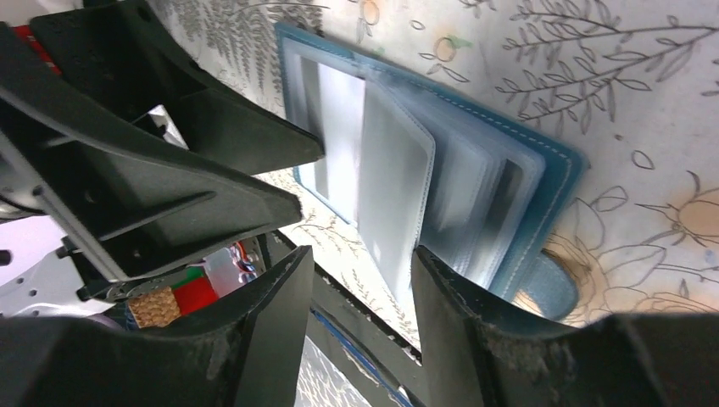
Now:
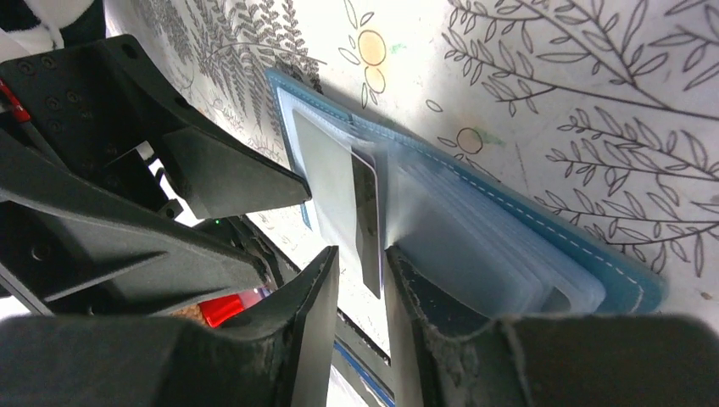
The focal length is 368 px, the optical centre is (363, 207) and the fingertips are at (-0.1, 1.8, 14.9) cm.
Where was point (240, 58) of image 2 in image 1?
[249, 22]
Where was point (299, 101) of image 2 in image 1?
[307, 47]
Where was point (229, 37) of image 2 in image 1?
[240, 2]
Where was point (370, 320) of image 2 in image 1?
[355, 273]
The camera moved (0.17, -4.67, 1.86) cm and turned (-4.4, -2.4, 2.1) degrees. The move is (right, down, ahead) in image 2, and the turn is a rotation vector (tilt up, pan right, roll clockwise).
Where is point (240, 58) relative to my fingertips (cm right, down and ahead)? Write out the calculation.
In image 1: (249, 22)
Lens distortion: small
With the camera's turn undone = (249, 22) rotated by (4.4, 2.4, -2.1) degrees = (254, -8)
Disparity in y = -8 - 58 = -66 px
Pixels from centre = -8 - 207 = -215 px
Depth = (focal length * move down - pixels from centre * move ahead) / disparity = (368 * (-4.67) - (-215) * 1.86) / (-66) = (-1718.56 - (-399.9)) / (-66) = -1318.66 / (-66) = 20.0 cm
Right of the camera = (x - centre x) * depth / focal length = (240 - 363) * 20.0 / 368 = -6.7 cm
Down from the camera = (y - centre y) * depth / focal length = (58 - 207) * 20.0 / 368 = -8.1 cm
From the fingertips = (right, down, depth) - fingertips = (-6.7, -8.1, 20.0) - (-0.1, 1.8, 14.9) = (-6.6, -9.9, 5.1) cm
Between the fingers? no
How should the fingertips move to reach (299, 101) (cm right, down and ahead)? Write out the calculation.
In image 1: (307, 47)
Lens distortion: small
With the camera's turn undone = (307, 47) rotated by (4.4, 2.4, -2.1) degrees = (314, 15)
Disparity in y = 15 - 101 = -86 px
Pixels from centre = 15 - 207 = -192 px
Depth = (focal length * move down - pixels from centre * move ahead) / disparity = (368 * (-4.67) - (-192) * 1.86) / (-86) = (-1718.56 - (-357.12)) / (-86) = -1361.44 / (-86) = 15.8 cm
Right of the camera = (x - centre x) * depth / focal length = (299 - 363) * 15.8 / 368 = -2.7 cm
Down from the camera = (y - centre y) * depth / focal length = (101 - 207) * 15.8 / 368 = -4.6 cm
From the fingertips = (right, down, depth) - fingertips = (-2.7, -4.6, 15.8) - (-0.1, 1.8, 14.9) = (-2.6, -6.4, 0.9) cm
Between the fingers? no
